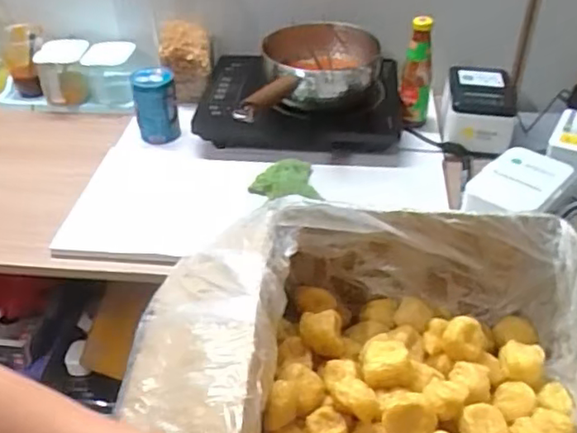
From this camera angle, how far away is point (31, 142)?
1.110m

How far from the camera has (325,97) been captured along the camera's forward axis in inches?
38.67

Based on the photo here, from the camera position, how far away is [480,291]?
713mm

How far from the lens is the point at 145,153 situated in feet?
3.450

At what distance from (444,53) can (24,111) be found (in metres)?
0.809

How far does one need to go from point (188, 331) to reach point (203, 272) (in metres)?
0.097

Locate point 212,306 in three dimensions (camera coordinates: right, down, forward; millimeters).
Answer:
(-71, 83, 558)

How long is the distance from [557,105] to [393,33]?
0.322 metres

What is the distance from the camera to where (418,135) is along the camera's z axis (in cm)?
103.1

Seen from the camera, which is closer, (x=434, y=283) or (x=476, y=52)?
(x=434, y=283)

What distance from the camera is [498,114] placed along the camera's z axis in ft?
3.285

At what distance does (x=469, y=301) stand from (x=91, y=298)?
1.002 m

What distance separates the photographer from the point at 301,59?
44.42 inches

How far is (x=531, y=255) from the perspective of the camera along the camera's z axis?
0.662 metres

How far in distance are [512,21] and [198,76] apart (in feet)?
1.934

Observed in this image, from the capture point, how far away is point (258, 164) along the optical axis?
3.298 ft

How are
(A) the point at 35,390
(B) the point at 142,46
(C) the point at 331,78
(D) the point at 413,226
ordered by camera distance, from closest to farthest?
(A) the point at 35,390 → (D) the point at 413,226 → (C) the point at 331,78 → (B) the point at 142,46

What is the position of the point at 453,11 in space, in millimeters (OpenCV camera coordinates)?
(287, -356, 1052)

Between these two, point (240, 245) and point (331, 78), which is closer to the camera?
point (240, 245)

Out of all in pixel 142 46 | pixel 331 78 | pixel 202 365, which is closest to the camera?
pixel 202 365

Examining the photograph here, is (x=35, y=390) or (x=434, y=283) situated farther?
(x=434, y=283)

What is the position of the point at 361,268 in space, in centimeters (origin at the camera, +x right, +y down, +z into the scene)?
(8.5, 6.0, 70.0)

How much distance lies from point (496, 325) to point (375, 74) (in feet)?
1.640
